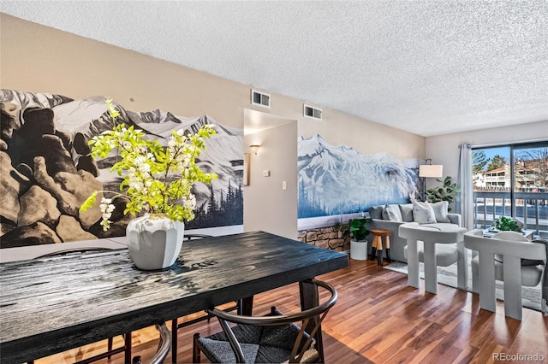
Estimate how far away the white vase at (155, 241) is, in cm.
127.8
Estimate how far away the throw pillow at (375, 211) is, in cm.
455.1
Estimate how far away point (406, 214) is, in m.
5.043
